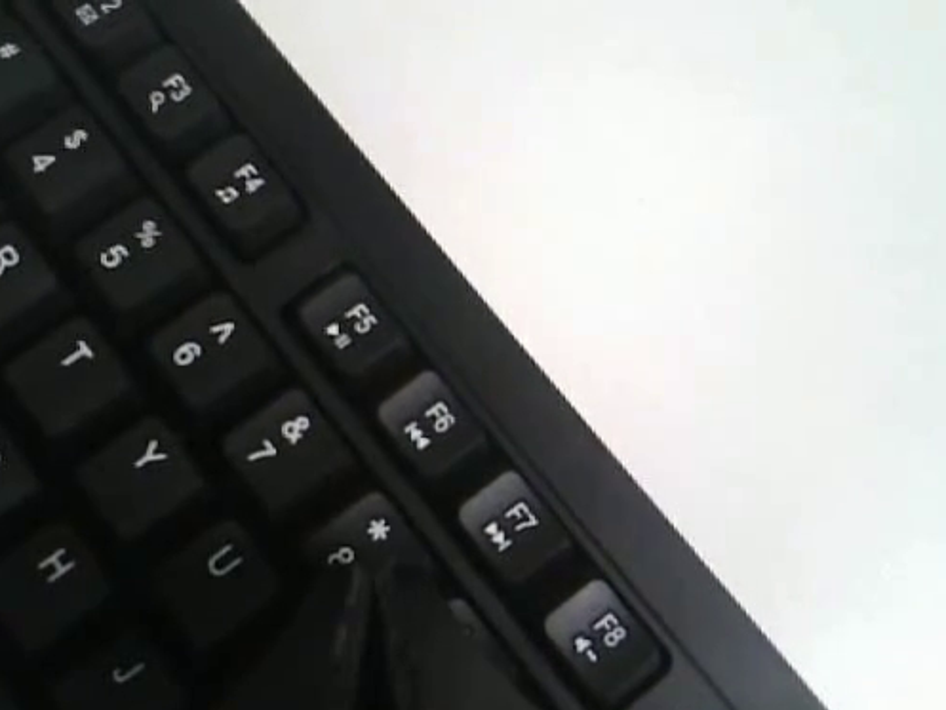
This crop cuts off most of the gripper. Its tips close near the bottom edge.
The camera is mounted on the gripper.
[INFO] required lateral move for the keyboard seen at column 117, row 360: Left.
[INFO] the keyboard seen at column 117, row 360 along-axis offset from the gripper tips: 1.3in.
